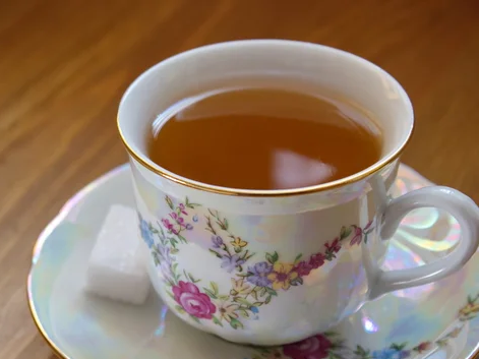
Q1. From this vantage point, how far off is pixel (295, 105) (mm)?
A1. Around 291 mm.

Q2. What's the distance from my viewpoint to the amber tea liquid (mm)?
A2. The amber tea liquid sits about 276 mm away.

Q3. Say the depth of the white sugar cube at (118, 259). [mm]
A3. 288 mm from the camera.

